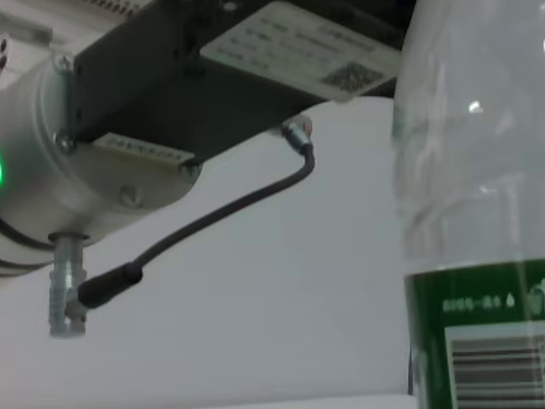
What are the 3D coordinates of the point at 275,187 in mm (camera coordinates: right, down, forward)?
(3, -16, 826)

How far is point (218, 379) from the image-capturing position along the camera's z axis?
0.839 metres

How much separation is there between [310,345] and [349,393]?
64mm

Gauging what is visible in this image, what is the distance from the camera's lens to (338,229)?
86.0 cm

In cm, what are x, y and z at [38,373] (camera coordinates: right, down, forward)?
(-19.3, 14.0, 79.0)

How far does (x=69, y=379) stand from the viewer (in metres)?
0.798

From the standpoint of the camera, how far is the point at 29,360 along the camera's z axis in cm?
78.6

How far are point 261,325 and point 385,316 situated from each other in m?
0.125

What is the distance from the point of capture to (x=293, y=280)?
851 millimetres

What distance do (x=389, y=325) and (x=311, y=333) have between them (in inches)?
3.19

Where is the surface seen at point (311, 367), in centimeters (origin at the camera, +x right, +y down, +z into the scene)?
(3.7, 15.4, 86.5)

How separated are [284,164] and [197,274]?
0.413ft

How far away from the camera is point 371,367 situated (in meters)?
0.885

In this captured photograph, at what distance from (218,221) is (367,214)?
5.70 inches

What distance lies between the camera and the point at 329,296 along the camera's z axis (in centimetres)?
86.4

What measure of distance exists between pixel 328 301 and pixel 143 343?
0.174m

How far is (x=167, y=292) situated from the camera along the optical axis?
81.6 centimetres

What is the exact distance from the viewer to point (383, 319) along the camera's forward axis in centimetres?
88.4
